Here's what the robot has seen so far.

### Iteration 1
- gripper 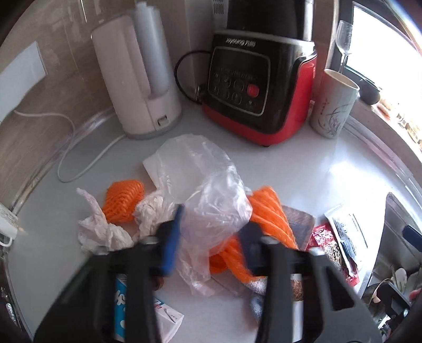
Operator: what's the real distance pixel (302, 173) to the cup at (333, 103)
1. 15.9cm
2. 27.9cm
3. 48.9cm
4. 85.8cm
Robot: 1.
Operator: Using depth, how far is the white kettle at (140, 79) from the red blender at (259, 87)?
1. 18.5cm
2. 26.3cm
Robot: 1.
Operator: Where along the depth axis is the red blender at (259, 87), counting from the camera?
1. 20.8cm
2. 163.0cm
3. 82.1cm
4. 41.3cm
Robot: 1.
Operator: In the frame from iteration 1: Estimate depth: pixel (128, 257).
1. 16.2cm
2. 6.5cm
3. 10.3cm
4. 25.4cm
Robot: 2.

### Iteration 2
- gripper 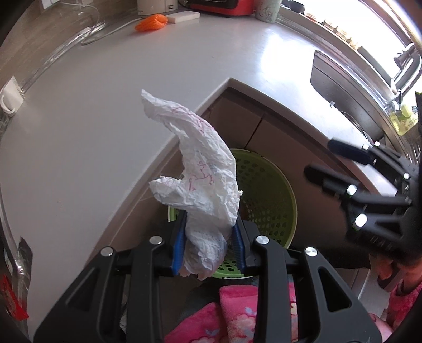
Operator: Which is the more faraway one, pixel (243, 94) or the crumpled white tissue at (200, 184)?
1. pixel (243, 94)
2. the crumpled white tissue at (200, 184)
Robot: 1.
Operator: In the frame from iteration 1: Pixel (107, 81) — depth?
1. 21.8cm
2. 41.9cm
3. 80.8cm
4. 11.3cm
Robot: 1.
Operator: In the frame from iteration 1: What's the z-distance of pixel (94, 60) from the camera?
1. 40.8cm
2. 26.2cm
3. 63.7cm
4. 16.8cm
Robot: 2.
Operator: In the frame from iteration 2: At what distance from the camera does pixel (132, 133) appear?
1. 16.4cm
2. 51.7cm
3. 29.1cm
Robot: 1.
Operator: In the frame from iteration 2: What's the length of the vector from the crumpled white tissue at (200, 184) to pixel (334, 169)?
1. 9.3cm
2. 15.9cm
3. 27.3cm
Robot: 3.
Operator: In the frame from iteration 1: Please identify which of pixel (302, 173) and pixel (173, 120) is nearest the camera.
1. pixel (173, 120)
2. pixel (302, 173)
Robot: 2.
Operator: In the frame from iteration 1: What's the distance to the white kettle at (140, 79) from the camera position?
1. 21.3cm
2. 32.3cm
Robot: 1.
